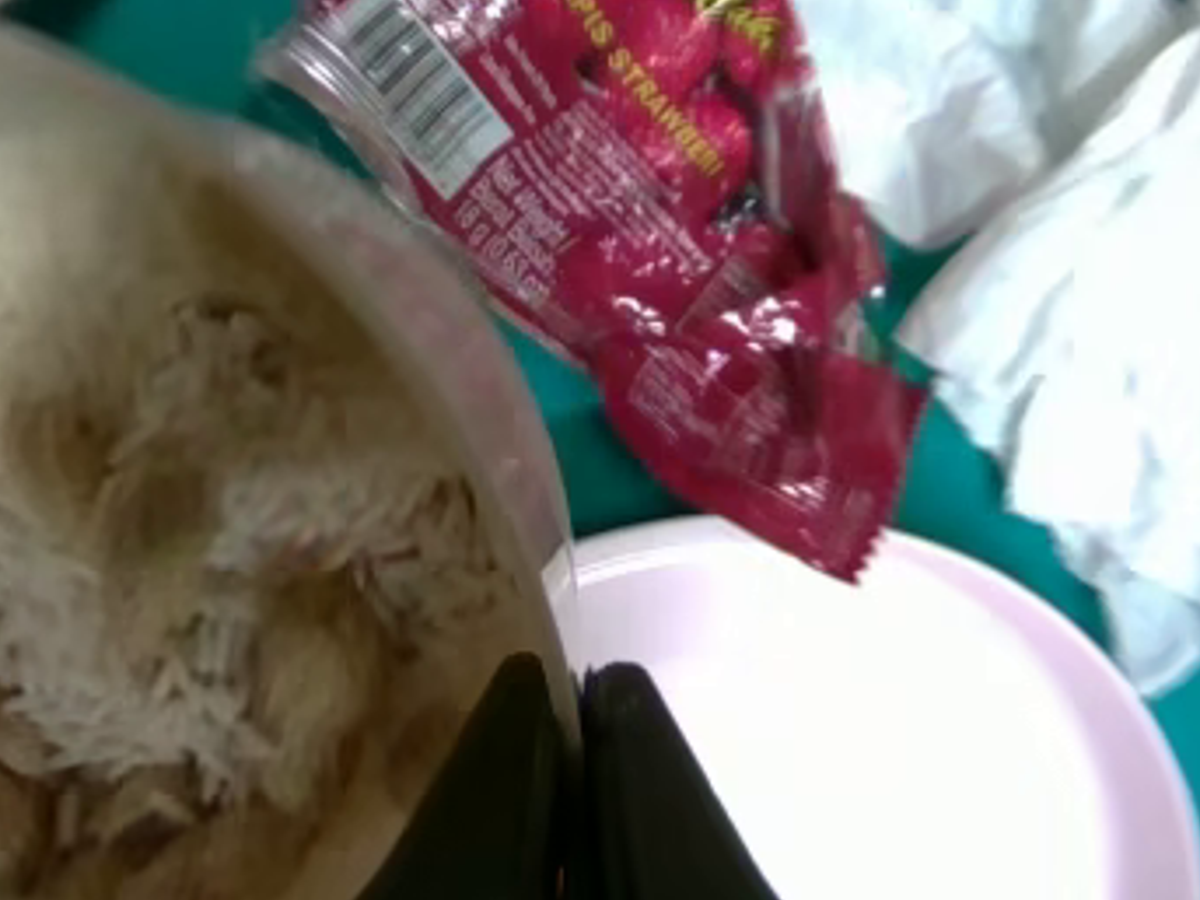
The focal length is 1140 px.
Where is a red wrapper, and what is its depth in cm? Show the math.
Location: (544, 47)
Edges: (514, 318), (799, 44)
Span in pixels = √((799 - 514)² + (318 - 44)²) = 395 px
Physical span ≈ 6.3 cm
Distance from the camera = focal length · physical span / span in pixels = 1140 · 6.3 / 395 = 18.2 cm
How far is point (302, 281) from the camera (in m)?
0.126
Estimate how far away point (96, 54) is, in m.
0.191
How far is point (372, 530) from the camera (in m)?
0.126
